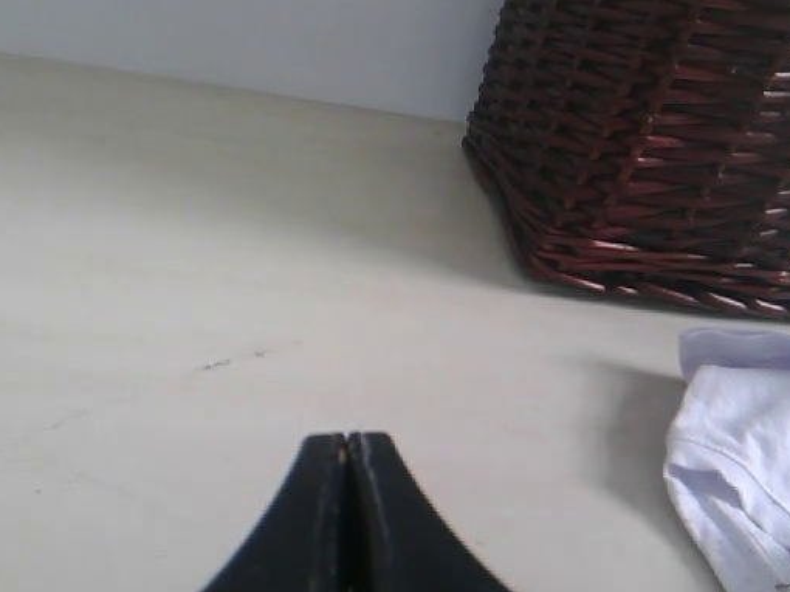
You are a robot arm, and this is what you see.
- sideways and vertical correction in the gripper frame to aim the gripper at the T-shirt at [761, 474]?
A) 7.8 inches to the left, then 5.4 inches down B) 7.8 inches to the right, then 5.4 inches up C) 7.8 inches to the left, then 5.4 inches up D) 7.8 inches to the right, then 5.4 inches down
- D
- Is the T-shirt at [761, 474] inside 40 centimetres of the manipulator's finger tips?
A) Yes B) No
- A
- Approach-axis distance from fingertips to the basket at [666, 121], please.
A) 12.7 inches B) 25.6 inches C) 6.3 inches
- A
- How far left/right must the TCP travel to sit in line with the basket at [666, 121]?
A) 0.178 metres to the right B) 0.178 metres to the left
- A
